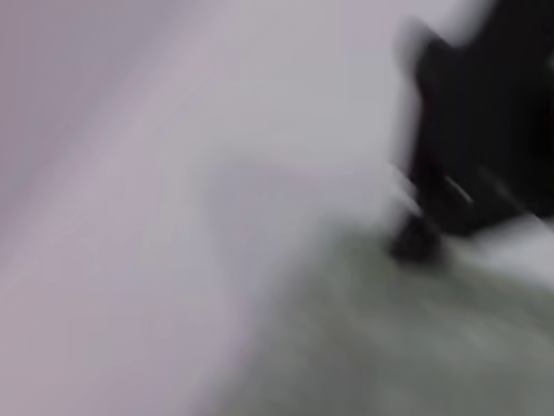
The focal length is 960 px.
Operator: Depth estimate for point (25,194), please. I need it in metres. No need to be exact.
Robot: 0.48 m.
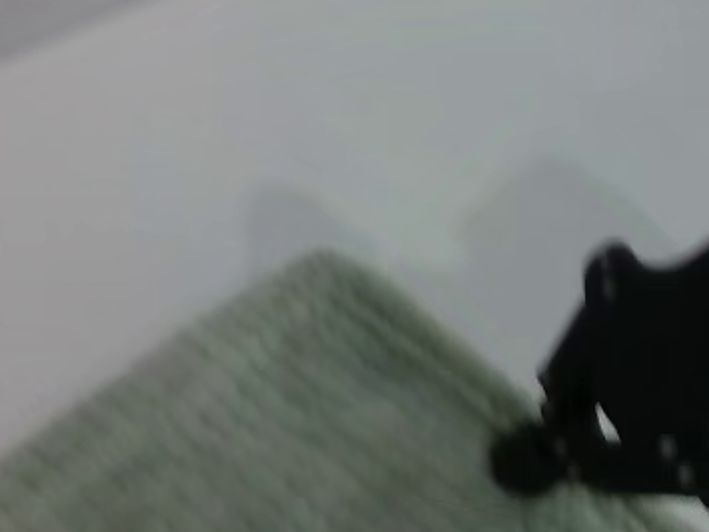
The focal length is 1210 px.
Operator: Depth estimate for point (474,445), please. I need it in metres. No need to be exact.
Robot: 0.39 m.
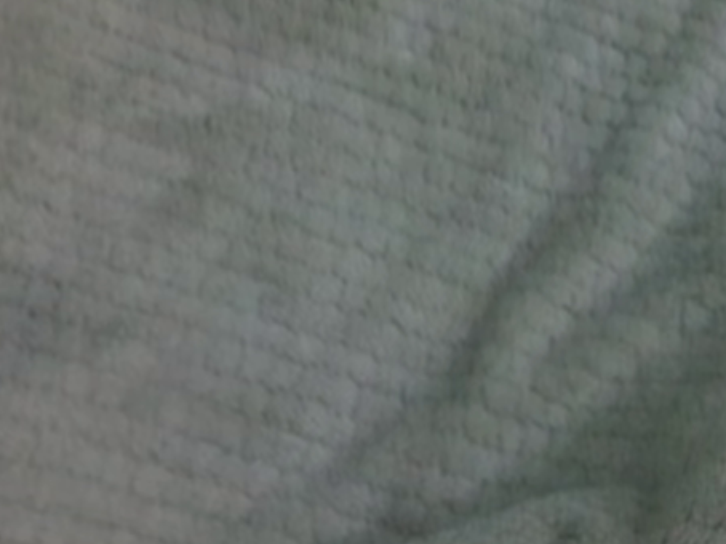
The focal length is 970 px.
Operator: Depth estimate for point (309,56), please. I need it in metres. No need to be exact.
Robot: 0.27 m.
